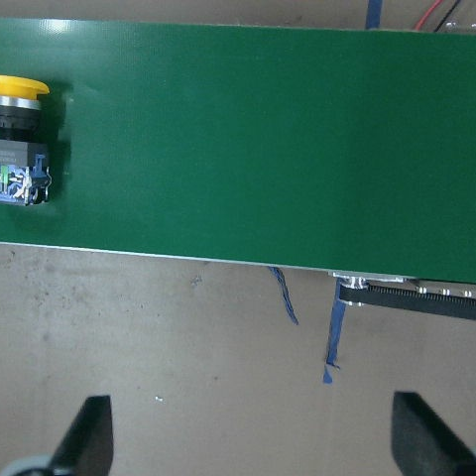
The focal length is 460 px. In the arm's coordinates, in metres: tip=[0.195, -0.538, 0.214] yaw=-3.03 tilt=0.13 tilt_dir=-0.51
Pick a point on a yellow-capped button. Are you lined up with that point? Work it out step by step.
Yellow-capped button: pixel (16, 86)
Going straight down, the gripper lands at: (258, 297)
Gap right in the picture: about -0.144 m
Gap up in the picture: about 0.149 m
Picture right, in the arm's axes = (cos(yaw), sin(yaw)) = (cos(-3.03), sin(-3.03)) = (-0.994, -0.111)
Picture up, in the arm's axes = (-sin(yaw), cos(yaw)) = (0.111, -0.994)
Move = gap right * picture right + gap up * picture up = -0.144 * (-0.994, -0.111) + 0.149 * (0.111, -0.994) = (0.160, -0.132) m
Target = tip + move = (0.195, -0.538) + (0.160, -0.132) = (0.355, -0.670) m
Length of the move = sqrt(0.160^2 + (-0.132)^2) = 0.207 m
Lined up (within 0.02 m)? 0.207 >= 0.02, so no
